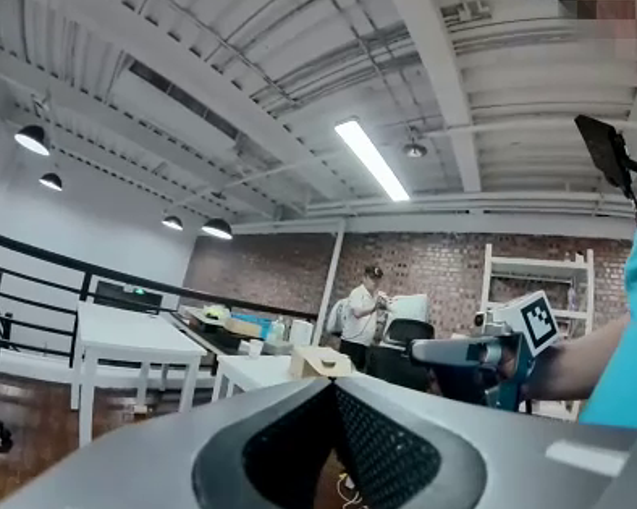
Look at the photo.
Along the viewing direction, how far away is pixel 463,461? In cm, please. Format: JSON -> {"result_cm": 4.5}
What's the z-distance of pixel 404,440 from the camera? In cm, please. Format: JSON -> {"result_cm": 6.2}
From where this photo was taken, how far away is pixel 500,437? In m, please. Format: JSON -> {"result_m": 0.051}
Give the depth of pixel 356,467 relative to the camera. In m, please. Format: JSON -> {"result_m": 0.082}
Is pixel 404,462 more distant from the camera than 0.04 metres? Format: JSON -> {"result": true}
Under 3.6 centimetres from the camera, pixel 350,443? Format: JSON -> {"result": false}
